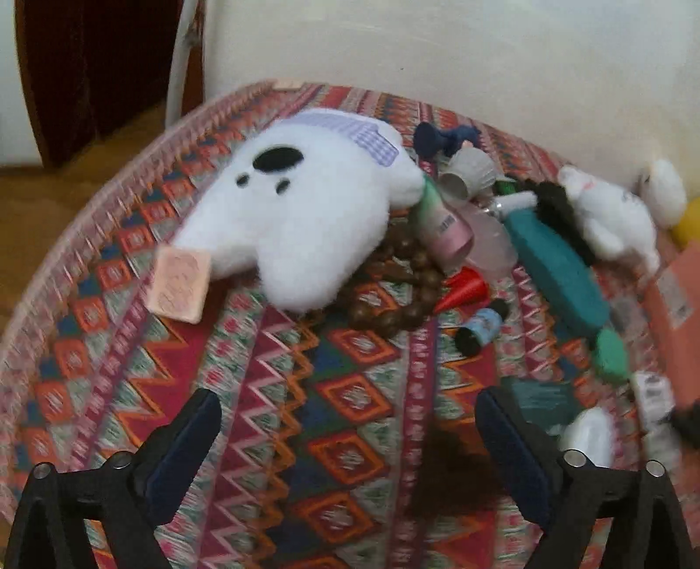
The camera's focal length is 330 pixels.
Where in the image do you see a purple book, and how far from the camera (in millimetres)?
There isn't a purple book in this view.

Is a red cone visible? (Y/N)
Y.

Is pixel (508, 316) or is pixel (175, 535) the farther one from the camera? Tell me briefly.
Farther: pixel (508, 316)

In terms of depth, which comes first from the camera: pixel (615, 173) or the pink square block? Tell me briefly.
The pink square block, by the look of it.

The large white plush bear at (302, 215) is how far from the camera? Use millimetres. No need to be exact. Tell me briefly.
About 179 millimetres from the camera.

